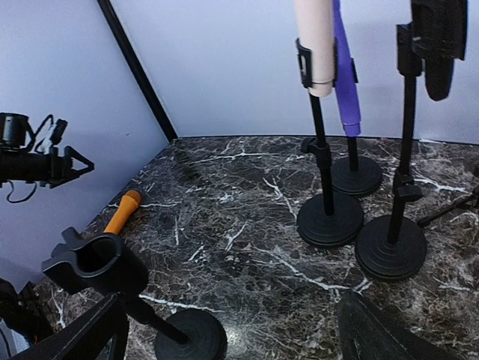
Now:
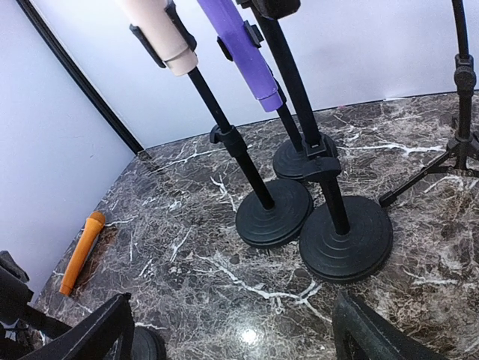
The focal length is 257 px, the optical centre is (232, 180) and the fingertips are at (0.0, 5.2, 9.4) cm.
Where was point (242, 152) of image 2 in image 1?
[328, 166]
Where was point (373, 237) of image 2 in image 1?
[414, 249]
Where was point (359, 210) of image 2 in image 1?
[404, 227]
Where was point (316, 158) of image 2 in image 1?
[406, 184]
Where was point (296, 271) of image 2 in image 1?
[351, 269]
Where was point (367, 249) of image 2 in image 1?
[409, 257]
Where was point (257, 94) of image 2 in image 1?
[345, 120]
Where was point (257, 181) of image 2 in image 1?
[328, 191]
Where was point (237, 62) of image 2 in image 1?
[338, 90]
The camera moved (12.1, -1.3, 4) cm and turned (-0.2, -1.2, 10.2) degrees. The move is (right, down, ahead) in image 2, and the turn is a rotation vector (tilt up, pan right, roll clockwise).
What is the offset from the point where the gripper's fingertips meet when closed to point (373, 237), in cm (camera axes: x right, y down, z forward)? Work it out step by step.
Match in image 1: (414, 249)
Lens distortion: too large to triangulate
Depth ≈ 23.9 cm
Right of the camera ≈ 15.0 cm
Down from the camera ≈ 6.0 cm
Offset = (right, down, depth) - fingertips = (15.0, 6.0, 23.9) - (0.0, 5.2, 9.4) = (15.0, 0.8, 14.5) cm
Between the fingers? no
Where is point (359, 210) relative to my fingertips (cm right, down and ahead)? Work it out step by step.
Match in image 1: (404, 227)
Lens distortion: too large to triangulate
Depth ≈ 27.2 cm
Right of the camera ≈ 14.8 cm
Down from the camera ≈ 3.5 cm
Offset = (right, down, depth) - fingertips = (14.8, 3.5, 27.2) - (0.0, 5.2, 9.4) = (14.8, -1.7, 17.8) cm
Between the fingers? no
